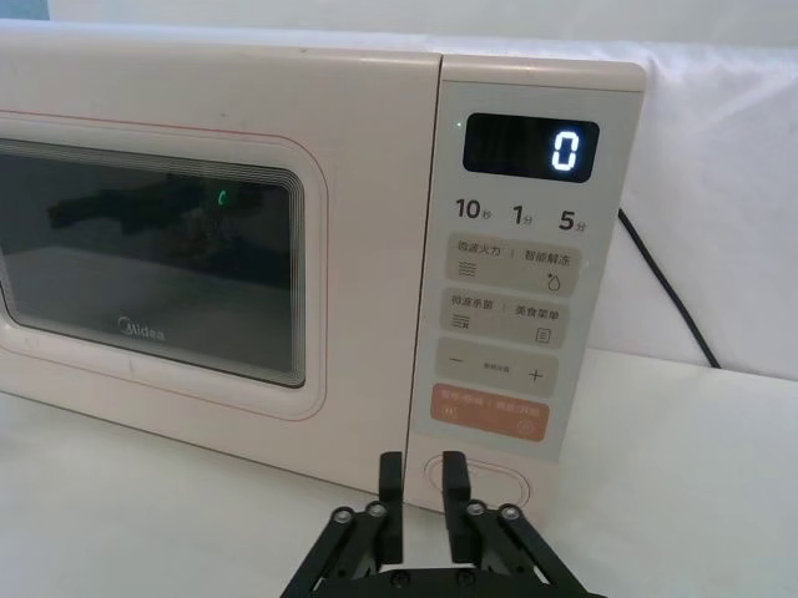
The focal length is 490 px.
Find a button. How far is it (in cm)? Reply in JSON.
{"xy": [503, 368], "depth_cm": 23.9}
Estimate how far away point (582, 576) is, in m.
0.269
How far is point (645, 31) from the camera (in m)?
0.428
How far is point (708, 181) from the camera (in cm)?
43.8
